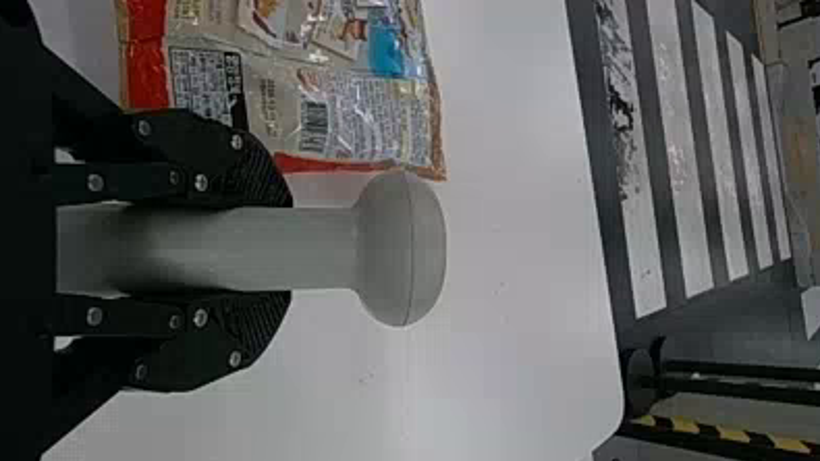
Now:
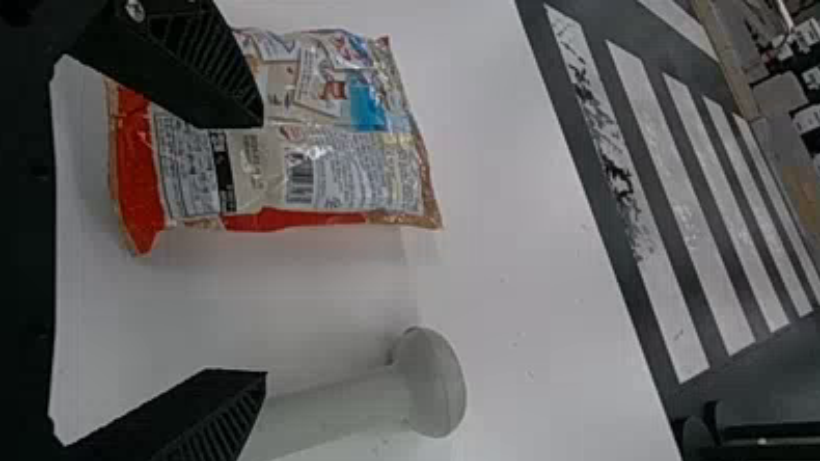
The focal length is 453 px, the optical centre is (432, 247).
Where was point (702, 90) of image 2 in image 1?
[727, 25]
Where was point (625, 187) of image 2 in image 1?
[626, 123]
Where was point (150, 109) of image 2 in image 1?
[165, 39]
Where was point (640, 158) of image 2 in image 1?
[647, 93]
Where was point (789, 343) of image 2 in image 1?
[743, 292]
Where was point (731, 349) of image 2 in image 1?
[690, 292]
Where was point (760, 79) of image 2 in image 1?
[790, 20]
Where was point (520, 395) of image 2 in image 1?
[493, 339]
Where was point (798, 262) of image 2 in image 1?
[772, 217]
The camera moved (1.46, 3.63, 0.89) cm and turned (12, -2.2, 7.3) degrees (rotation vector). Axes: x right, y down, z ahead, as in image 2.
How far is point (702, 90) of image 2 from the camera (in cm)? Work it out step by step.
In image 1: (727, 25)
Lens distortion: small
Without the rotation = (727, 25) rotated by (-12, 2.2, -7.3) degrees = (703, 96)
Shift in y = 96 - 90 = 6 px, too small to triangulate
Estimated depth ~ 443.1 cm
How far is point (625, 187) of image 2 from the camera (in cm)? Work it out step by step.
In image 1: (626, 123)
Lens distortion: small
Without the rotation = (626, 123) rotated by (-12, 2.2, -7.3) degrees = (628, 196)
Shift in y = 196 - 187 = 9 px, too small to triangulate
Estimated depth ~ 251.0 cm
